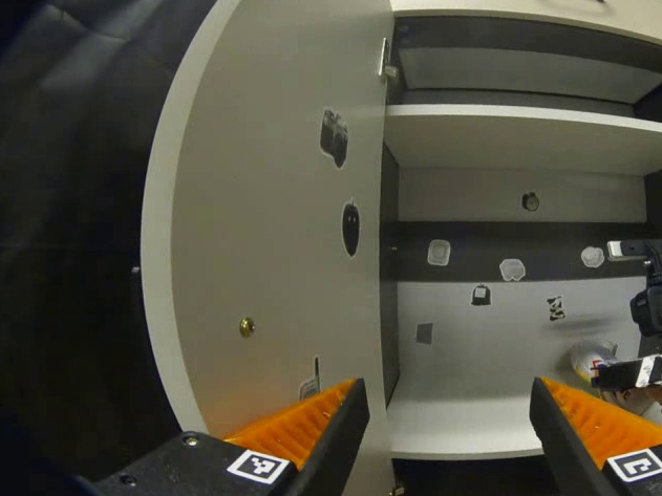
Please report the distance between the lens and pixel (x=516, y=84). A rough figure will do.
47 cm.
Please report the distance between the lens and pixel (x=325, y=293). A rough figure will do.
20 cm.
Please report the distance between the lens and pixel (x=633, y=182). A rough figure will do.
40 cm.
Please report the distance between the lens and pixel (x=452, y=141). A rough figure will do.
39 cm.
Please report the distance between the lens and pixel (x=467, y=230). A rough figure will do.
52 cm.
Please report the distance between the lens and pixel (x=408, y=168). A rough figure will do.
55 cm.
